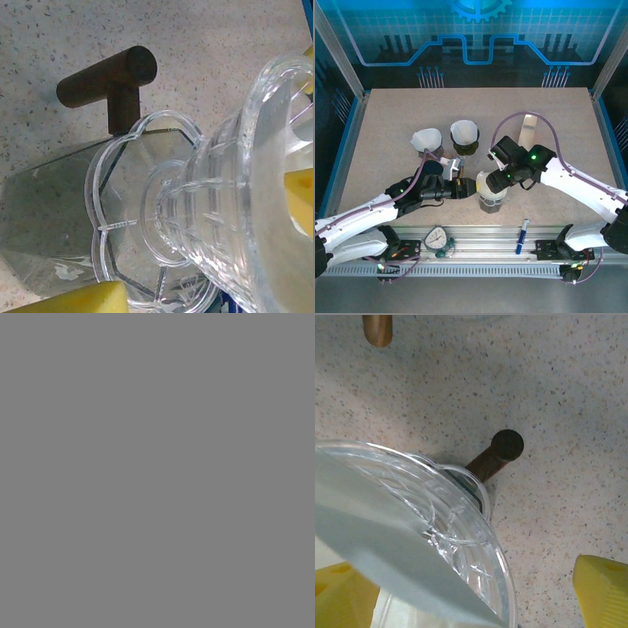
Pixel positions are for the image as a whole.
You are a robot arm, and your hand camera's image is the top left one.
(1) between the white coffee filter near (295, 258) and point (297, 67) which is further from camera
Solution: point (297, 67)
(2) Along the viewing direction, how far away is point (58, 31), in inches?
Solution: about 10.5 inches
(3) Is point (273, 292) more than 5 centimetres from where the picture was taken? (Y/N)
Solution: Y
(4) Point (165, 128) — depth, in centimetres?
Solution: about 18.2 centimetres
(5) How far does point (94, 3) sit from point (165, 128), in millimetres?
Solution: about 160 millimetres
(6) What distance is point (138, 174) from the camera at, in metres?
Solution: about 0.164 metres
